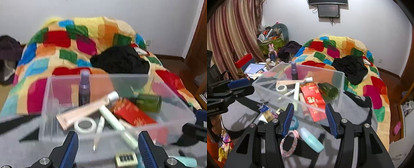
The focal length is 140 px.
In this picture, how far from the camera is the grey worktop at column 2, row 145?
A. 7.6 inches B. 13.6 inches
A

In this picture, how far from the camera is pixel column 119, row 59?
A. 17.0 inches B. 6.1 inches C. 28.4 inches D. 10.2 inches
C

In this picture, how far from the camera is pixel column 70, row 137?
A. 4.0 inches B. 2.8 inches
A

